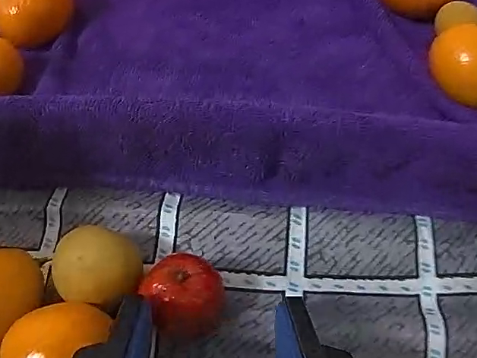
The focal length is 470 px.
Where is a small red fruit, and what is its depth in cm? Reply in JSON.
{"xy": [184, 293], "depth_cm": 11.7}
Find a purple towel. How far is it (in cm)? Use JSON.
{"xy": [248, 69], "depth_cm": 18.8}
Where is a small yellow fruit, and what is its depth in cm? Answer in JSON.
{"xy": [461, 20], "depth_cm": 16.8}
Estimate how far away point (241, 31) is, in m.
0.20
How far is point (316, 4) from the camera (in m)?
0.21
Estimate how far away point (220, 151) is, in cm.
14.0
